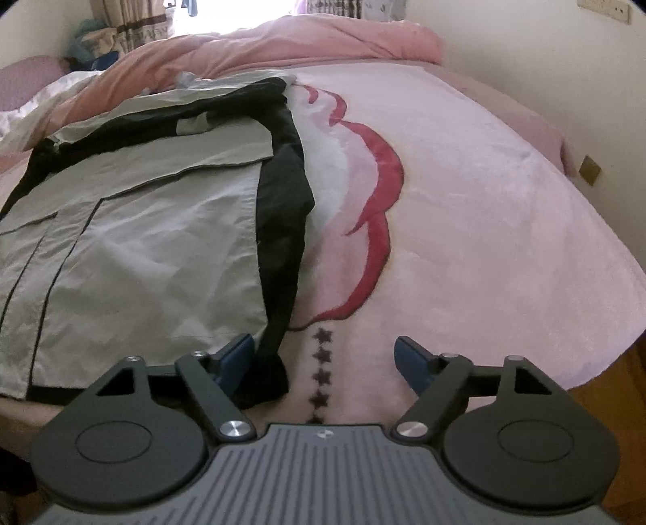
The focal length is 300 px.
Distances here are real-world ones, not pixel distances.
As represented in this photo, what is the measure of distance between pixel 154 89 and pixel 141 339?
886 mm

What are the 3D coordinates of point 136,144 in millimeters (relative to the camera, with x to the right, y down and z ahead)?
(-302, -200, 361)

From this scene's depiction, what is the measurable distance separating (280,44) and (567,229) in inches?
35.70

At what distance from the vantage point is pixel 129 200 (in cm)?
27.1

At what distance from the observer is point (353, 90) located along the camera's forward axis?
0.453 meters

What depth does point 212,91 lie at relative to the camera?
1.321ft

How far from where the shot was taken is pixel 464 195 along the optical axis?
25.8 cm

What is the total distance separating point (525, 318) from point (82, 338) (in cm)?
31.4

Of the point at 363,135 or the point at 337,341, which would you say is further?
the point at 363,135

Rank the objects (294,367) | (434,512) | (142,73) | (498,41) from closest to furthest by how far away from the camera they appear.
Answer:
1. (434,512)
2. (294,367)
3. (142,73)
4. (498,41)

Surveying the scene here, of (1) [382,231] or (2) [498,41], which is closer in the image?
(1) [382,231]

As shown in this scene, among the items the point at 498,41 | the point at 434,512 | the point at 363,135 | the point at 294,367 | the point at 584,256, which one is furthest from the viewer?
the point at 498,41

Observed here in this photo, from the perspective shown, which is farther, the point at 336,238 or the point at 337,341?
the point at 336,238

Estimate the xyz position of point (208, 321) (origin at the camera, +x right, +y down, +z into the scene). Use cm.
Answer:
(-7.3, 2.8, 16.7)

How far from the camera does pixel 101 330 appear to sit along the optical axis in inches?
6.36

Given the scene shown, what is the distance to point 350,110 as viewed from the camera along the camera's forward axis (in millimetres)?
382

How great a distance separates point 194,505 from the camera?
3.4 centimetres

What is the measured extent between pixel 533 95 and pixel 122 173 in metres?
1.451

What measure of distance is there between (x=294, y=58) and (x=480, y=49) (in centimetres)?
111.6

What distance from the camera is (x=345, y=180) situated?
0.265 meters

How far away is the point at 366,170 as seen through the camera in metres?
0.274

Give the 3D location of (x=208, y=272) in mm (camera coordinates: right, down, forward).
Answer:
(-82, -1, 189)

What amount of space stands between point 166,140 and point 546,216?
1.603 feet
